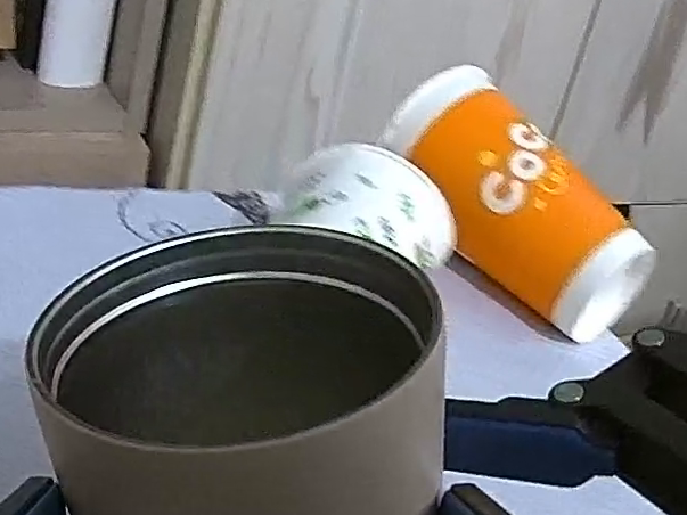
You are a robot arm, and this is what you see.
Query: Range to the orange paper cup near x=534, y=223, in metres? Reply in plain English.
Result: The distance from the camera to the orange paper cup near x=534, y=223 is 0.375 metres.
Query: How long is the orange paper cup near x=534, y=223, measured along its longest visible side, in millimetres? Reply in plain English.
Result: A ruler laid along the orange paper cup near x=534, y=223 would read about 152 millimetres.
